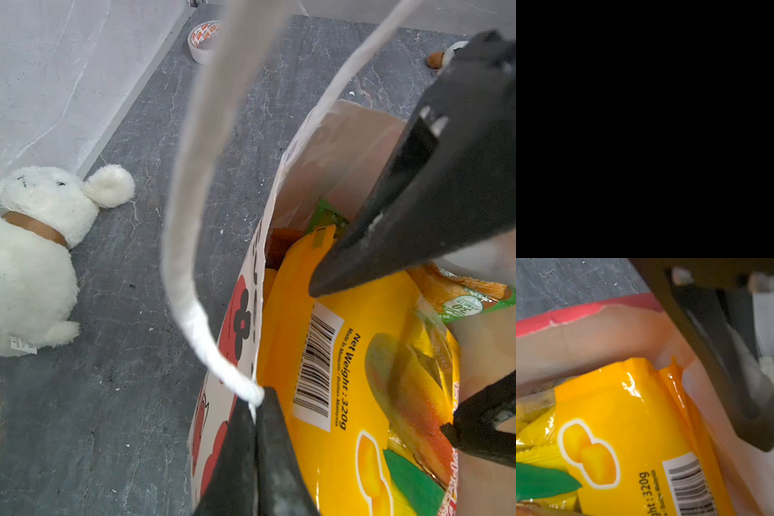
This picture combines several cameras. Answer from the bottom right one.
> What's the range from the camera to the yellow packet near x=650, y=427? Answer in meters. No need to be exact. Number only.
0.11
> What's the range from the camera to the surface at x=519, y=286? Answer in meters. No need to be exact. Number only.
0.35
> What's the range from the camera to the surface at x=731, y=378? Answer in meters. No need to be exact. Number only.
0.08
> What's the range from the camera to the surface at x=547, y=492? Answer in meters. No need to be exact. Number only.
0.12
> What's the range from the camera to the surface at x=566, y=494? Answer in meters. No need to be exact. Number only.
0.12
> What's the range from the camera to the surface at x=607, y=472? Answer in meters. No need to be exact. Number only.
0.11
